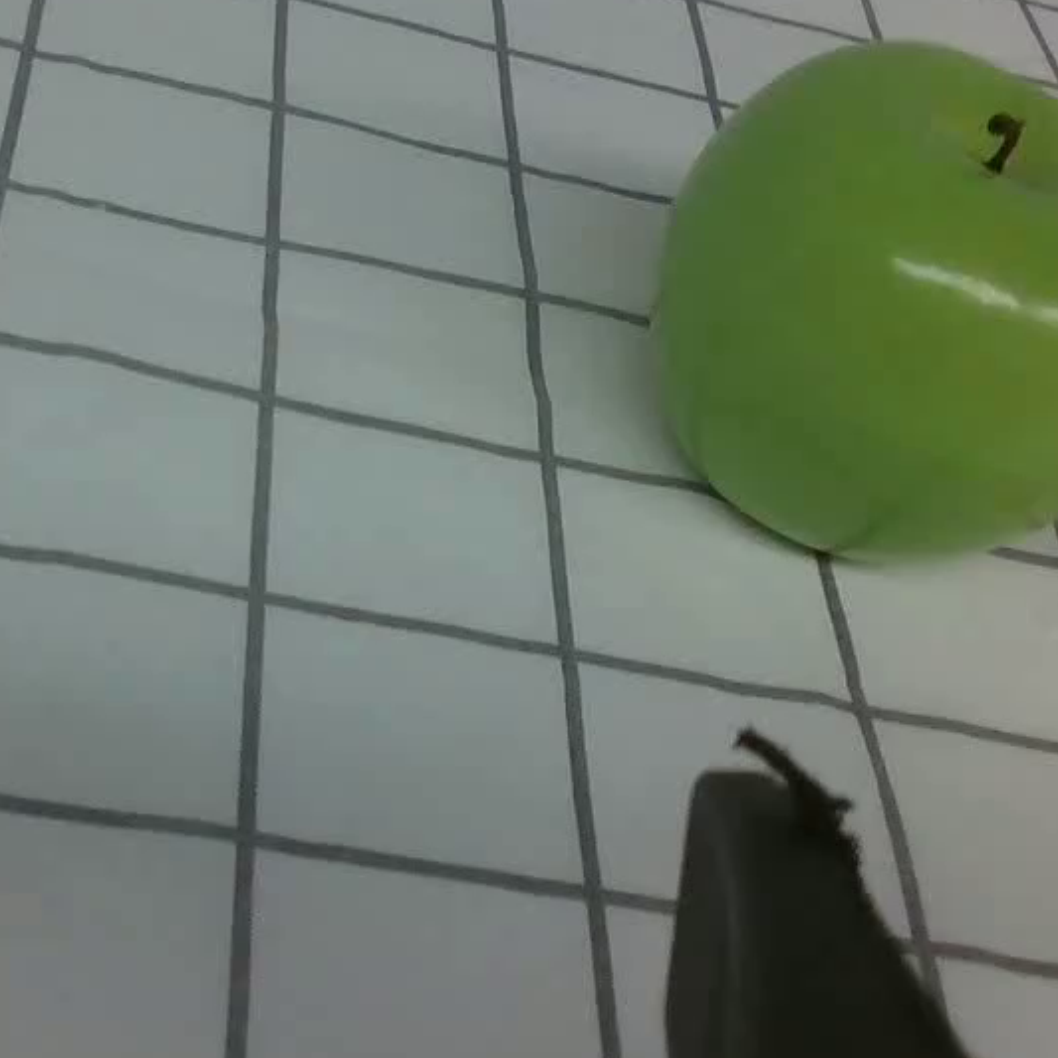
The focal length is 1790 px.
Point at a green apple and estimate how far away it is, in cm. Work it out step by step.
Pixel: (922, 316)
Opposite edges: (817, 547), (1014, 76)
Size in pixels = √((1014 − 817)² + (547 − 76)²) = 511 px
True size ≈ 7.7 cm
Depth = focal length × true size ÷ size in pixels = 1790 × 7.7 ÷ 511 = 27.0 cm
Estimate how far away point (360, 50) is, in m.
0.354
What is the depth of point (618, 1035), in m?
0.221
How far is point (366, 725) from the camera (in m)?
0.242
